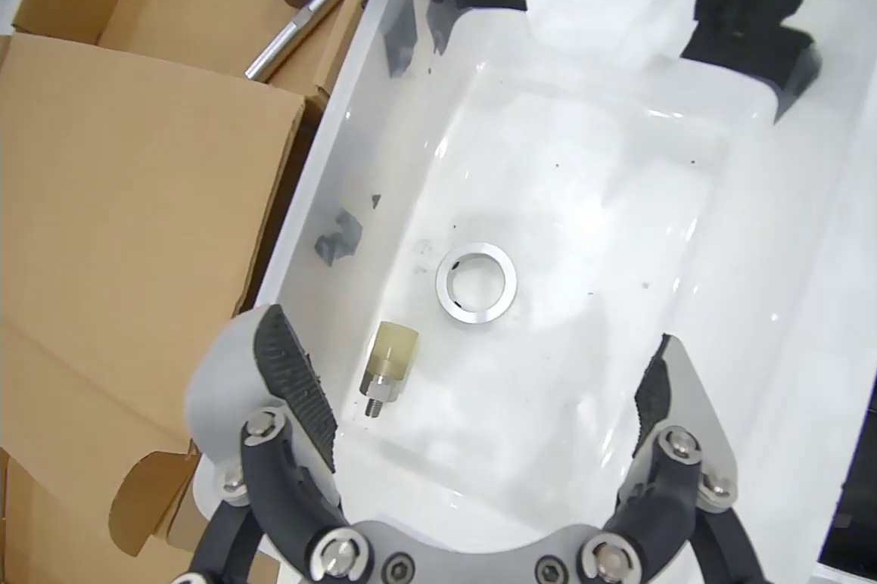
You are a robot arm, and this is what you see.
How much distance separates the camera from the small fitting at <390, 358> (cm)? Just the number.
21.9
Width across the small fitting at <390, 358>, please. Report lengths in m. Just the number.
0.025
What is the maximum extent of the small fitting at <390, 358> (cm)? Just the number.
5.9
